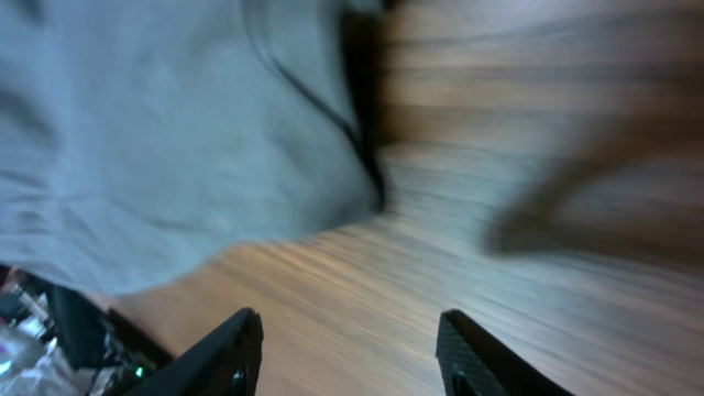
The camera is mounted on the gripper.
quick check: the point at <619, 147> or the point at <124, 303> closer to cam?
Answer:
The point at <619, 147>
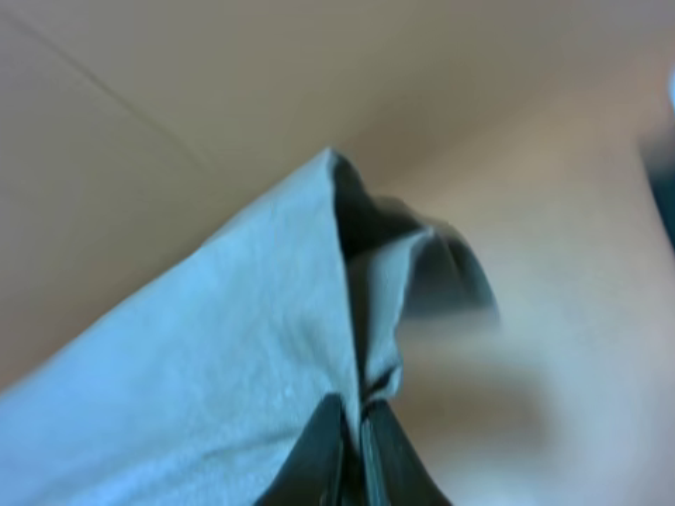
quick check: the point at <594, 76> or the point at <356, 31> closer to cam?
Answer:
The point at <356, 31>
